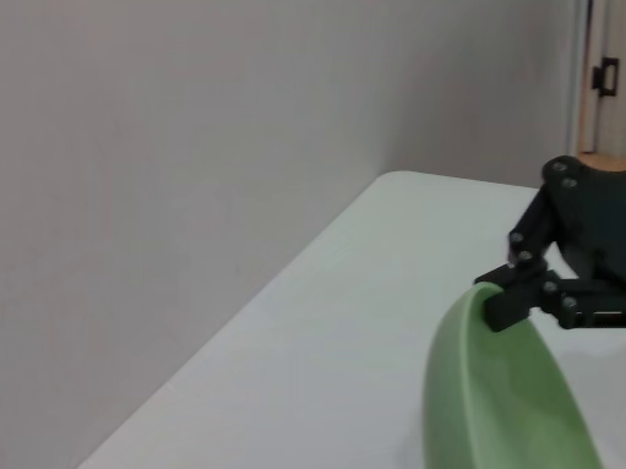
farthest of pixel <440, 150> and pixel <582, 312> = pixel <440, 150>
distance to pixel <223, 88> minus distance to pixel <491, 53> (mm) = -534
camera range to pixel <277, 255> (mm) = 703
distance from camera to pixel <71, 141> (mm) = 465
